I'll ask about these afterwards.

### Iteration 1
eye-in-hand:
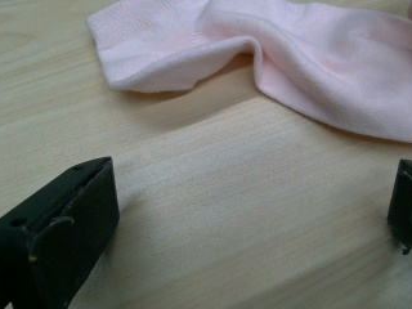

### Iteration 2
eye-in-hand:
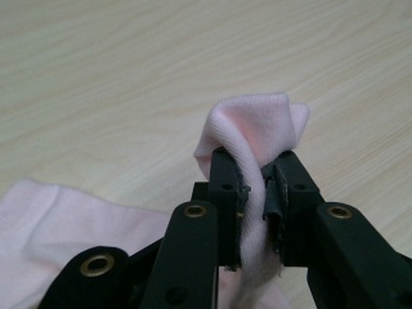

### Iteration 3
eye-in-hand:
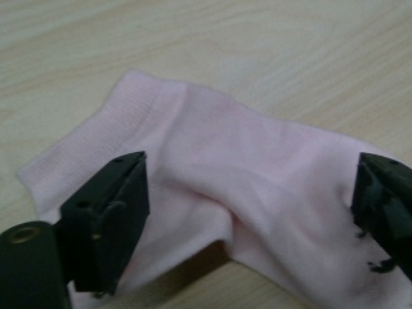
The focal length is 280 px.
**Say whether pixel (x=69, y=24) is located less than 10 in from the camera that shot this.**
yes

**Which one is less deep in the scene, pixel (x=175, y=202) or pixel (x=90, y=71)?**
pixel (x=175, y=202)

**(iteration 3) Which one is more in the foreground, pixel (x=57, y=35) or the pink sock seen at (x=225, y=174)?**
pink sock seen at (x=225, y=174)

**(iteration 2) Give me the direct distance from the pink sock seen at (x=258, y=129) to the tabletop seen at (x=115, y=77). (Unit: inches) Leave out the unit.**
6.6

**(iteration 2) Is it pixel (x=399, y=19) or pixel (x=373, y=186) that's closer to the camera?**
pixel (x=373, y=186)

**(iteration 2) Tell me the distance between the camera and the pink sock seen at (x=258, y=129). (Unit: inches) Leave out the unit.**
4.1

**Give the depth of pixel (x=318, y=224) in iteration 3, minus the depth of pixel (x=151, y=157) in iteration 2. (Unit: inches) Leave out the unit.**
-4.4

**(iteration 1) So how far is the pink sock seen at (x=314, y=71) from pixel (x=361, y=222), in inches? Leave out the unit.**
2.2

